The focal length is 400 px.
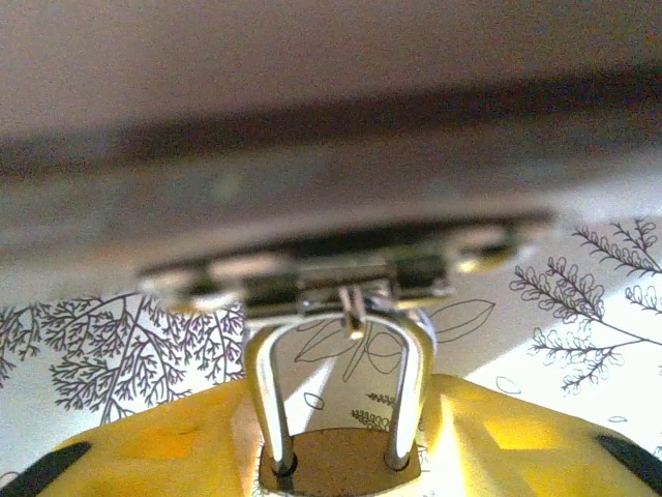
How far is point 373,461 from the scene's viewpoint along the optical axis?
0.089 meters

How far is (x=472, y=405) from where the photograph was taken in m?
0.075

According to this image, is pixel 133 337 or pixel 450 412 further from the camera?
pixel 133 337

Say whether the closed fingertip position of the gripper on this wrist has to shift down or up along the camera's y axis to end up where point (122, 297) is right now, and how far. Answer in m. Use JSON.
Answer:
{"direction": "up", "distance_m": 0.023}

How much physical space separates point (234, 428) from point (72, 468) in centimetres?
2.5

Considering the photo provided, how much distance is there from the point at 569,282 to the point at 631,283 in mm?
16

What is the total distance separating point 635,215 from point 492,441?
76mm

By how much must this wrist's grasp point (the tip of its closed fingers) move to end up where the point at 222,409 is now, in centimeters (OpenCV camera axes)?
(-2.3, -0.4, -1.8)

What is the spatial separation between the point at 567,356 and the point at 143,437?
97 mm

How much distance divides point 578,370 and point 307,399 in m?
0.068

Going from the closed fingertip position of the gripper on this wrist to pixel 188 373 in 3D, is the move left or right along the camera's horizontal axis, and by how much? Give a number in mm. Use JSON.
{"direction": "left", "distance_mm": 37}

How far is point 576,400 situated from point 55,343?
128 mm

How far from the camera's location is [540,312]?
0.329ft

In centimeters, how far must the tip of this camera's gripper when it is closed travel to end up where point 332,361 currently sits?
0.8

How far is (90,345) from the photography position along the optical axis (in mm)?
95

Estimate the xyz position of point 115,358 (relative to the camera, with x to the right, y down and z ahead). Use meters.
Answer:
(-0.052, 0.026, 0.095)

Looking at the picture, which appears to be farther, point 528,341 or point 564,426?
point 528,341

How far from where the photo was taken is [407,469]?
88 mm

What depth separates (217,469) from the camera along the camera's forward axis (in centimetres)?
6.5

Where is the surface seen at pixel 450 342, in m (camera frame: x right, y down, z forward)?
(0.028, 0.023, 0.099)

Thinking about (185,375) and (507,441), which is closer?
(507,441)

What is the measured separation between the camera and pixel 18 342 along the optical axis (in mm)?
94

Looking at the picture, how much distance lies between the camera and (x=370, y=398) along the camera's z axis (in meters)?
0.097

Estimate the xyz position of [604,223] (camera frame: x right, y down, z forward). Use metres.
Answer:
(0.069, -0.007, 0.102)

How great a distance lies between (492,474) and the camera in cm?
5.5
